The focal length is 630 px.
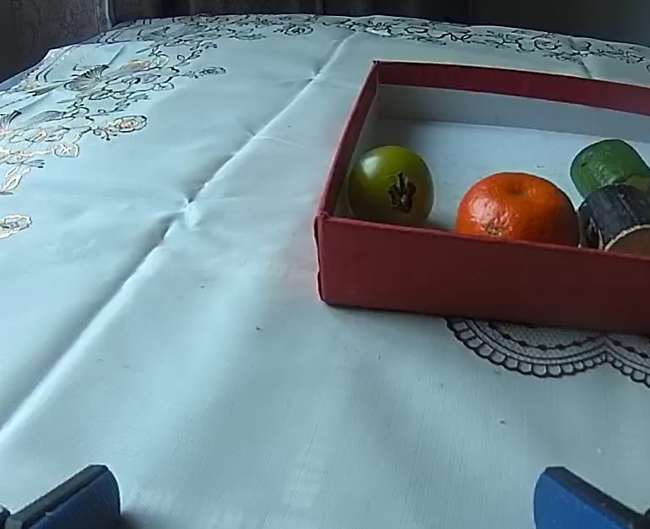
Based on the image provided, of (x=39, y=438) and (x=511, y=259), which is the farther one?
(x=511, y=259)

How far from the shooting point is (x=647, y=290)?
188mm

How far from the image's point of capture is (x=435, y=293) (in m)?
0.208

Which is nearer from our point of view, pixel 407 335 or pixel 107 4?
pixel 407 335

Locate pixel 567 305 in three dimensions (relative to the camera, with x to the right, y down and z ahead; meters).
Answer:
(0.081, 0.013, 0.200)

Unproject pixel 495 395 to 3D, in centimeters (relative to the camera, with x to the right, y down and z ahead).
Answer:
(5.1, 3.9, 18.3)

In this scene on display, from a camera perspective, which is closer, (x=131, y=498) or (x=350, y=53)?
(x=131, y=498)

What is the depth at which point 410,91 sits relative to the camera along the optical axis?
355mm

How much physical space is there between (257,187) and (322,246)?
0.324 ft

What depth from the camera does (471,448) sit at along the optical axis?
16.5 centimetres

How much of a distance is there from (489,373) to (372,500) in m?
0.062

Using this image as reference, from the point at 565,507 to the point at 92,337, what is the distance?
160 millimetres

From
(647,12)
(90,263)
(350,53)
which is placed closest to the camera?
(90,263)

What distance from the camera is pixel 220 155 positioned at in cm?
32.8

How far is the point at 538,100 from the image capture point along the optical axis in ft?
1.134

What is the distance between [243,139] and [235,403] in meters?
0.199

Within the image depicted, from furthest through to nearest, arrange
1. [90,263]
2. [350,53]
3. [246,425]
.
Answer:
[350,53] > [90,263] > [246,425]

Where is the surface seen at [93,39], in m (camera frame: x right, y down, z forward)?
(-0.248, -0.247, 0.620)

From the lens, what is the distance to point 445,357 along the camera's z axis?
0.198 m

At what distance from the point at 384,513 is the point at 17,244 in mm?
204

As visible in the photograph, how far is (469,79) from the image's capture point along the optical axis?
34.8 centimetres

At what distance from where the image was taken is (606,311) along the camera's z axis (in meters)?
0.198

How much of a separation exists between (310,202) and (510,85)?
0.152 metres
